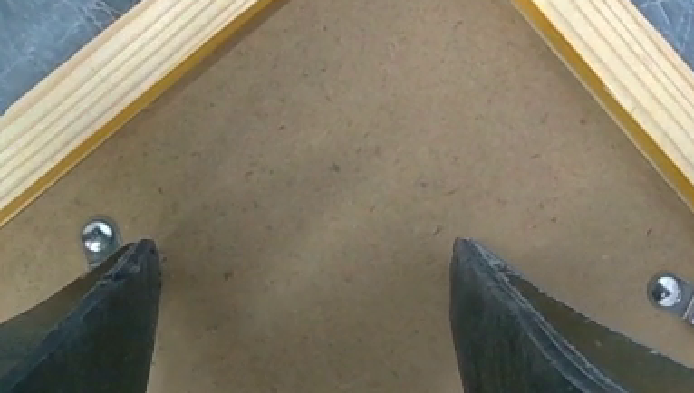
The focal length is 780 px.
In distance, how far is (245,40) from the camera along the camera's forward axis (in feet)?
0.517

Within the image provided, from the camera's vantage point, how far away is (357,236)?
157 mm

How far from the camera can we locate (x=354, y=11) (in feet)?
0.524

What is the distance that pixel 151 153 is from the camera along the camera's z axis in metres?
0.156

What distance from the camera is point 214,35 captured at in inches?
6.04

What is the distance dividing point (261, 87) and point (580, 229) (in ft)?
0.231

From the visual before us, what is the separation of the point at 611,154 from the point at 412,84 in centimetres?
4.3

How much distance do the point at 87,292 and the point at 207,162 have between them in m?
0.049

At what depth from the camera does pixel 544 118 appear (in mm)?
161

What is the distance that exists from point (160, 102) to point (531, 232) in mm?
79

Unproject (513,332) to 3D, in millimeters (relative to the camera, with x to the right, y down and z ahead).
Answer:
(22, 18, 104)

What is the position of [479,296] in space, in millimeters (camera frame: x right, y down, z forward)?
(21, 16, 125)

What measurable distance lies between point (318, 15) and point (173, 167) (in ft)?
0.140

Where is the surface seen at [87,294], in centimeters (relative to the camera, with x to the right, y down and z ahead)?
(-3.8, 1.4, 11.2)

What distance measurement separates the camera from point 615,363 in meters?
0.089

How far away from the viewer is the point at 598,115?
0.533 feet

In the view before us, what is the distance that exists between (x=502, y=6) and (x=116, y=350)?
0.101 metres

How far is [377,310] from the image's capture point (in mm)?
157
